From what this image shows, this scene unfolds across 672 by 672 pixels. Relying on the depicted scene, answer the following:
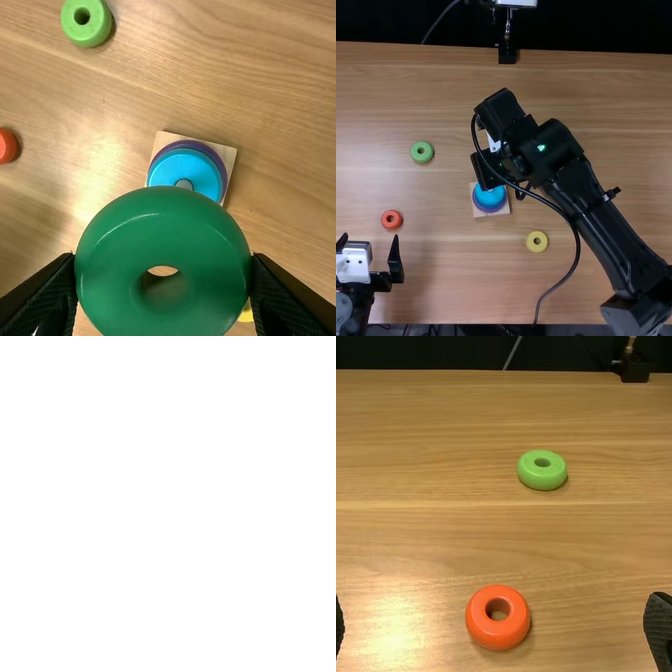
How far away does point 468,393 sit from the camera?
496 millimetres

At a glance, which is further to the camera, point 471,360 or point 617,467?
point 471,360

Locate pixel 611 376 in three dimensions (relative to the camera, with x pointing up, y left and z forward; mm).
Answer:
(230, -192, 578)

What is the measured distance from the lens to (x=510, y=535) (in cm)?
28.6

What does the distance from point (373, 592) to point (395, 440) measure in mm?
214

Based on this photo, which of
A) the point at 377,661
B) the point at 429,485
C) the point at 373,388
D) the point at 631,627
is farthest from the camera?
the point at 373,388

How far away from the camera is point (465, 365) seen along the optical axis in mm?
620

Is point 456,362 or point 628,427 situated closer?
point 628,427

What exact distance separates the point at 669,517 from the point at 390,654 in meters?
0.271

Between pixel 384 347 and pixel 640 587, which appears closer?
pixel 640 587

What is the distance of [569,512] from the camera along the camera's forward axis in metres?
0.311

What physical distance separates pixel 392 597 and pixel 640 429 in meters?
0.376

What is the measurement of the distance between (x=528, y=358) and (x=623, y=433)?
0.963 ft

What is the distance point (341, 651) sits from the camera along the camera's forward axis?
0.665 ft

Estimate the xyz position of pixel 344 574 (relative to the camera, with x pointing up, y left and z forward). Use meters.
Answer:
(-0.056, 0.125, 0.245)

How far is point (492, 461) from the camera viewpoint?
367 millimetres

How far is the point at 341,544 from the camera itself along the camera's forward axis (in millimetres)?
267

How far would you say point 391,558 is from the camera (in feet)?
0.853

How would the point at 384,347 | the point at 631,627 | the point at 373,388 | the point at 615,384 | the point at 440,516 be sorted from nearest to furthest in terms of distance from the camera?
the point at 631,627 < the point at 440,516 < the point at 373,388 < the point at 615,384 < the point at 384,347

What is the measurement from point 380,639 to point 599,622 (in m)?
0.151

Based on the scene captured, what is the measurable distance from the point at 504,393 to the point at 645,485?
0.263 metres

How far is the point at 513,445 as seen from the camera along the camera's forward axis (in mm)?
394

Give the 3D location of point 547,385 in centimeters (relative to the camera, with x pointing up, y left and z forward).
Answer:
(19.6, -7.1, 53.2)
